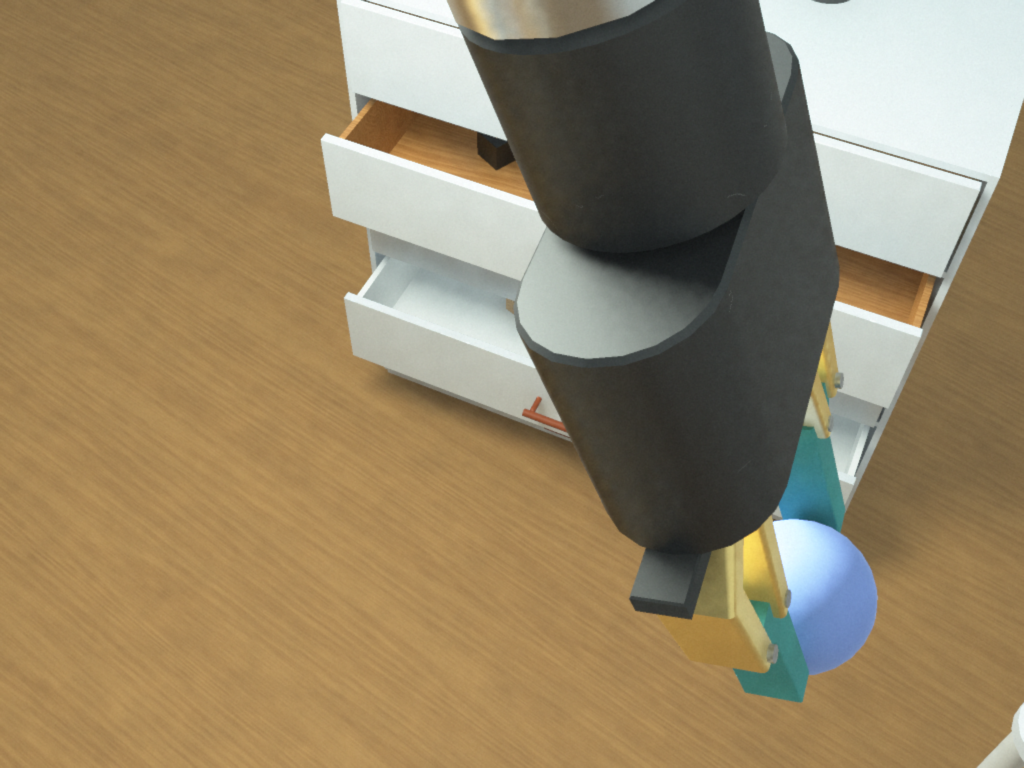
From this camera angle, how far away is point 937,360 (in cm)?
190.1

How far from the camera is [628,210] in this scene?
201 mm

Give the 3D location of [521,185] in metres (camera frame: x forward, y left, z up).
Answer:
(1.520, -0.012, 0.260)

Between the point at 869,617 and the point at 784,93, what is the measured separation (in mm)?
160

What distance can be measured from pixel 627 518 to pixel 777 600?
0.062 meters

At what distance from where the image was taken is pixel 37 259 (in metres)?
2.021

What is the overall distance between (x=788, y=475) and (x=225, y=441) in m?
1.632

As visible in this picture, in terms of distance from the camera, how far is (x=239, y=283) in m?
1.991

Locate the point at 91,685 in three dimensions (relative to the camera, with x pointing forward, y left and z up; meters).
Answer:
(1.556, 0.563, -0.404)

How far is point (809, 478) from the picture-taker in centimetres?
32.7

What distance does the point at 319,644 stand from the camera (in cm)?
159.4

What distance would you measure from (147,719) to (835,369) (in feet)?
4.620

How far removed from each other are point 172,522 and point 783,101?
1.601 meters

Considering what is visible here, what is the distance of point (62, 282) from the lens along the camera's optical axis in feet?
6.526

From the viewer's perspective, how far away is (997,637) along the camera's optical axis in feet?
5.273

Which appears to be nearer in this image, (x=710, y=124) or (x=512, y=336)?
(x=710, y=124)

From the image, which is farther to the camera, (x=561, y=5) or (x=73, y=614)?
(x=73, y=614)

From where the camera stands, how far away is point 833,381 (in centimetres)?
31.8

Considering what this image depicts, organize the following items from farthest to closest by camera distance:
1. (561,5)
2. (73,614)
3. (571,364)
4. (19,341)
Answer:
(19,341) > (73,614) > (571,364) > (561,5)

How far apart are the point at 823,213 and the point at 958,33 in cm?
115.1

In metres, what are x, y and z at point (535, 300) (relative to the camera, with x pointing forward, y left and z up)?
(0.214, -0.004, 0.015)

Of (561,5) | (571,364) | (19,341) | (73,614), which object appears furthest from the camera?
(19,341)
